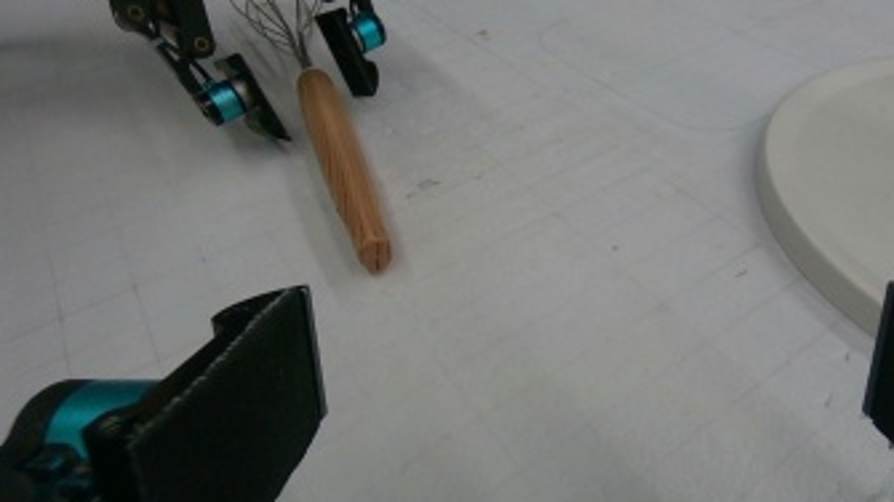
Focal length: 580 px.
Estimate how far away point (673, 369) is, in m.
0.171
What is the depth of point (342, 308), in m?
0.192
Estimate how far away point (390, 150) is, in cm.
25.5
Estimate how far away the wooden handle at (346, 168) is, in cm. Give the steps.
Physical size: about 1.7 cm
Opposite edges: (323, 176), (364, 163)
Size in the image = sqrt((364 - 323)^2 + (176 - 163)^2) = 43 px
Distance = focal length * physical size / size in the image = 580 * 1.7 / 43 = 22.9 cm
